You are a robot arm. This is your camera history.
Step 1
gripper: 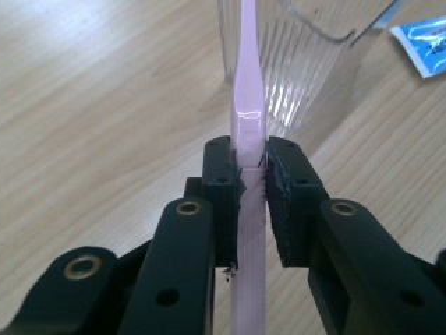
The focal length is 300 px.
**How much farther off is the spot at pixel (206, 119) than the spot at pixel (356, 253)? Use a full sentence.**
From the viewpoint, the spot at pixel (206, 119) is farther than the spot at pixel (356, 253) by approximately 0.190 m.

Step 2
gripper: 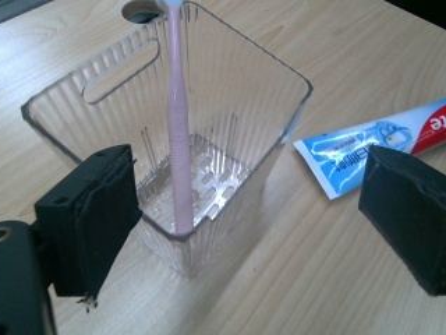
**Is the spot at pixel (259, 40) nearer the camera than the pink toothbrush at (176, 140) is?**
no

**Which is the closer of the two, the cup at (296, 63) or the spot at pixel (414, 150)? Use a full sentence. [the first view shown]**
When the cup at (296, 63) and the spot at pixel (414, 150) are compared by distance to the camera, the closer is the cup at (296, 63).

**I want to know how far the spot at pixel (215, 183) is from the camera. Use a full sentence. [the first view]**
Measured from the camera, the spot at pixel (215, 183) is 0.081 m away.

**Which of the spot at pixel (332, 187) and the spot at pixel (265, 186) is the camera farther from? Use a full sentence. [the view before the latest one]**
Comparing the spot at pixel (265, 186) and the spot at pixel (332, 187), the more distant object is the spot at pixel (332, 187).

